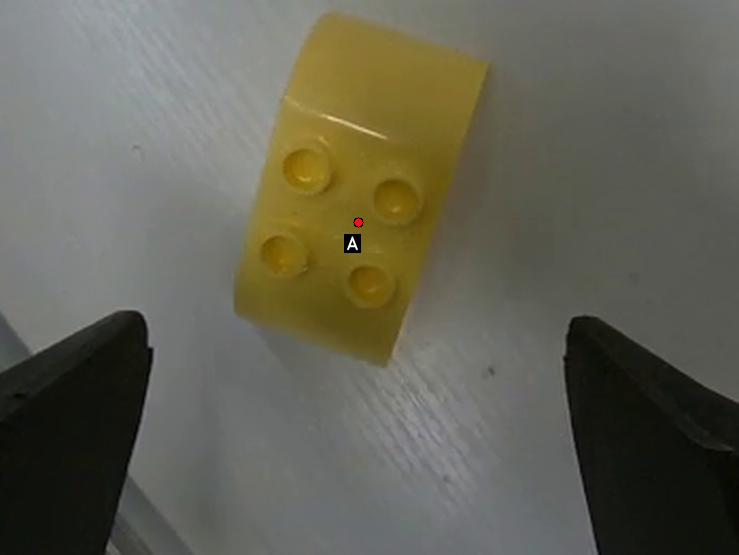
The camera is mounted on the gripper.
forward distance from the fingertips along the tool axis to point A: 1.1 centimeters.
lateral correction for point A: 0.1 centimeters right.
